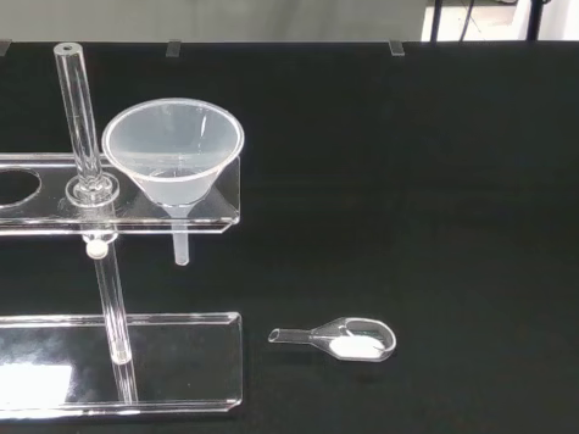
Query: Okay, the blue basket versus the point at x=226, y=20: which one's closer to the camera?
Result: This photo doesn't show any blue basket.
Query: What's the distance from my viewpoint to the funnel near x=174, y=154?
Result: 0.510 meters
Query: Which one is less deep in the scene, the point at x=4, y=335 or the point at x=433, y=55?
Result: the point at x=4, y=335
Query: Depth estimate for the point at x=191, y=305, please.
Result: 0.662 meters
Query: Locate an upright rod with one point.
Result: x=83, y=122
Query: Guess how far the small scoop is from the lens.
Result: 0.630 meters
